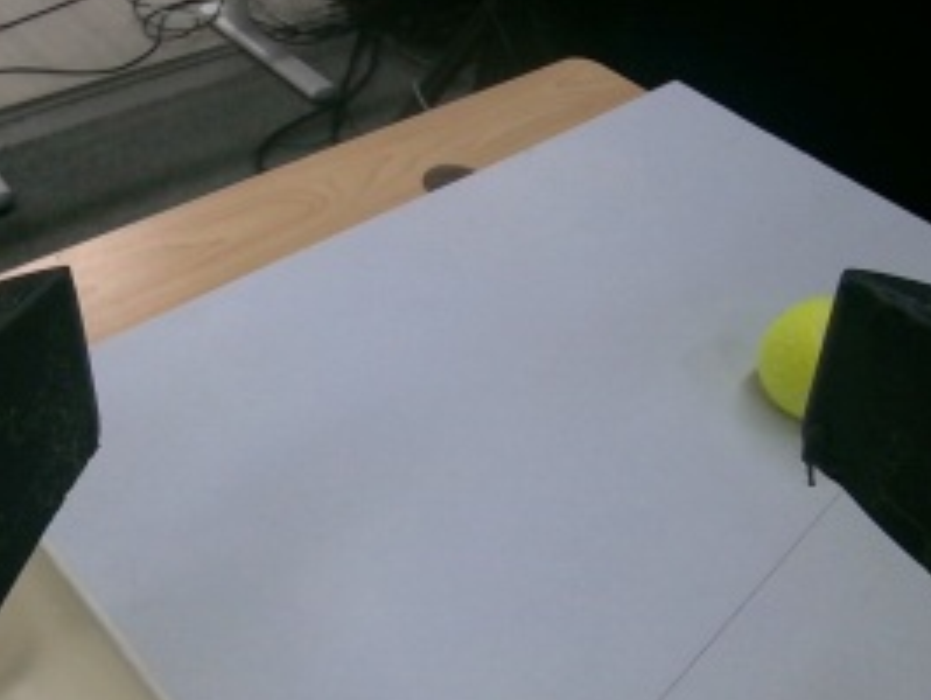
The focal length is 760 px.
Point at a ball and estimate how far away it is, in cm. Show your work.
Position in the image: (789, 355)
Endpoints: (774, 407), (802, 302)
Size in the image = √((802 - 774)² + (407 - 302)²) = 109 px
Real size ≈ 5.6 cm
Depth = focal length · real size / size in the image = 760 · 5.6 / 109 = 39.0 cm
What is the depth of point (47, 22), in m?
1.945
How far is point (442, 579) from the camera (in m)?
0.327
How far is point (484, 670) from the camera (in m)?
0.302
